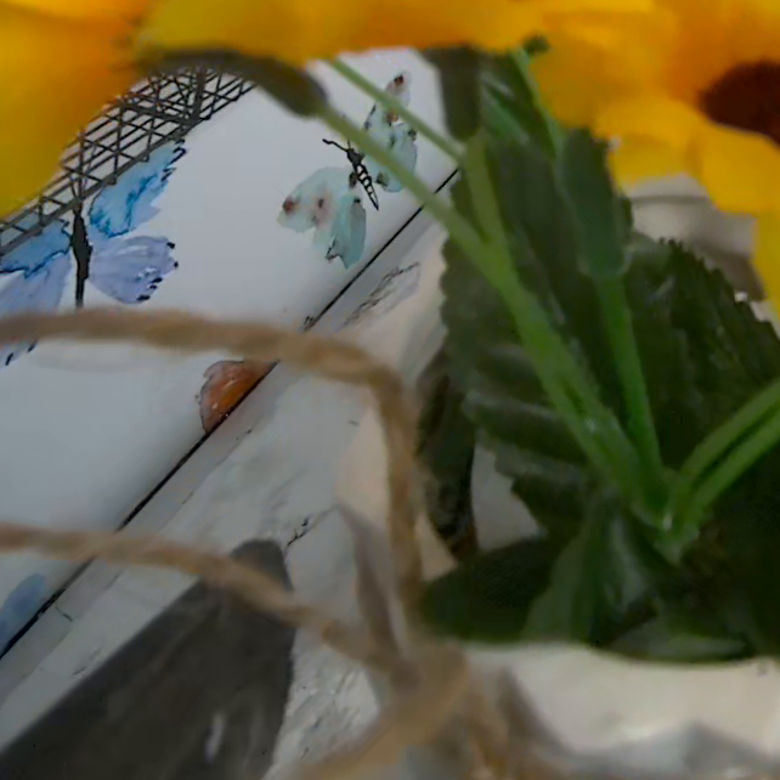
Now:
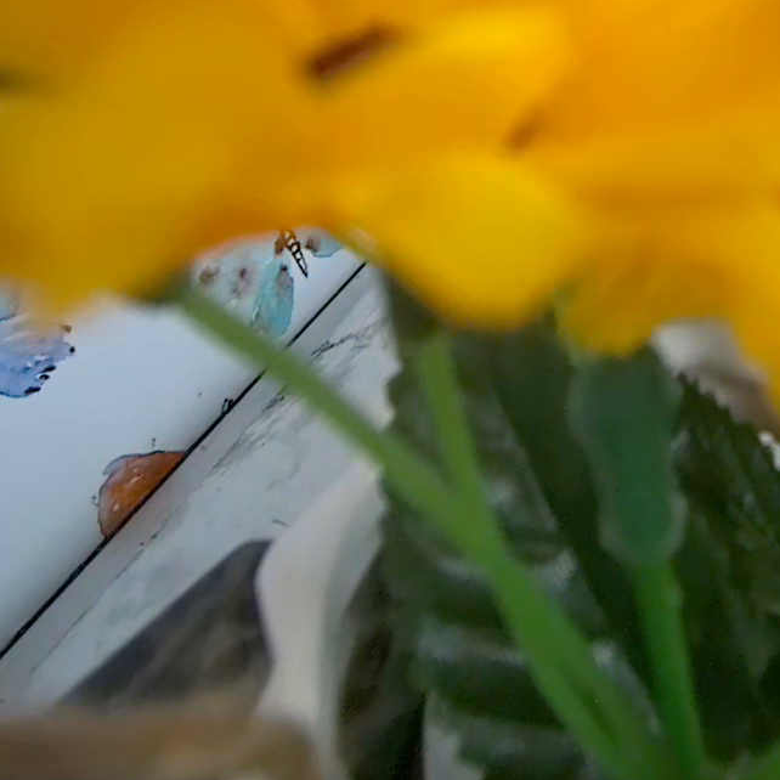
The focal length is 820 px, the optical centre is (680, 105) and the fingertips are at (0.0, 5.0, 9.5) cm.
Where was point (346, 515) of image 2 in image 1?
[417, 313]
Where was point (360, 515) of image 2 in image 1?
[428, 312]
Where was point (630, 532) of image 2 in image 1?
[593, 258]
